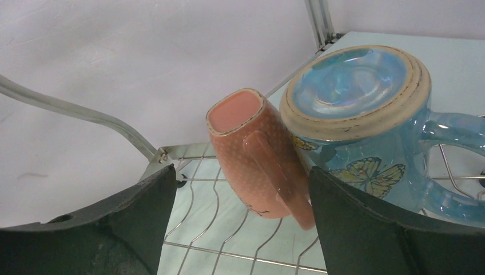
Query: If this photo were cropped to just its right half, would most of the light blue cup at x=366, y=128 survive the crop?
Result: yes
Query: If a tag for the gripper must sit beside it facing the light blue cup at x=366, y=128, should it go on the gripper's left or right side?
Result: right
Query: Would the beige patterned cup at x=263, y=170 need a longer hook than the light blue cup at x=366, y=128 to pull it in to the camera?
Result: yes
